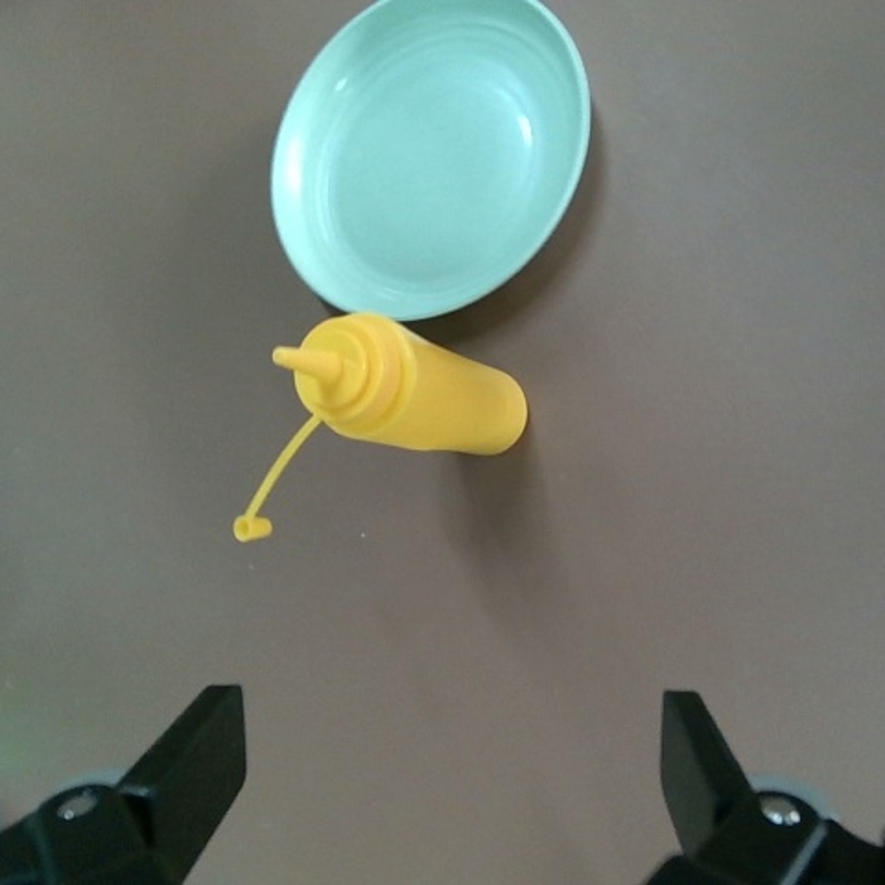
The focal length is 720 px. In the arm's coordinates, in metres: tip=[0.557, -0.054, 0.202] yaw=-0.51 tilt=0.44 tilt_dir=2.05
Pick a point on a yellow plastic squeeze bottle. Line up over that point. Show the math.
Yellow plastic squeeze bottle: pixel (377, 382)
Spot straight below the gripper: (632, 608)
Offset right in the picture ≈ -0.058 m
Offset up in the picture ≈ 0.092 m
Picture right, in the arm's axes = (cos(yaw), sin(yaw)) = (cos(-0.51), sin(-0.51)) = (0.873, -0.488)
Picture up, in the arm's axes = (-sin(yaw), cos(yaw)) = (0.488, 0.873)
Move = offset right * picture right + offset up * picture up = -0.058 * (0.873, -0.488) + 0.092 * (0.488, 0.873) = (-0.006, 0.109) m
Goal = tip + move = (0.557, -0.054) + (-0.006, 0.109) = (0.551, 0.055) m
Distance to move = sqrt((-0.006)^2 + 0.109^2) = 0.109 m
Lined up to begin with (within 0.02 m)? 0.109 >= 0.02, so no
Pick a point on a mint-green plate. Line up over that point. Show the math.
Mint-green plate: pixel (430, 155)
Spot straight below the gripper: (632, 608)
Offset right in the picture ≈ -0.111 m
Offset up in the picture ≈ 0.262 m
Picture right, in the arm's axes = (cos(yaw), sin(yaw)) = (cos(-0.51), sin(-0.51)) = (0.873, -0.488)
Picture up, in the arm's axes = (-sin(yaw), cos(yaw)) = (0.488, 0.873)
Move = offset right * picture right + offset up * picture up = -0.111 * (0.873, -0.488) + 0.262 * (0.488, 0.873) = (0.031, 0.283) m
Goal = tip + move = (0.557, -0.054) + (0.031, 0.283) = (0.588, 0.229) m
Distance to move = sqrt(0.031^2 + 0.283^2) = 0.285 m
Lined up to begin with (within 0.02 m)? 0.285 >= 0.02, so no
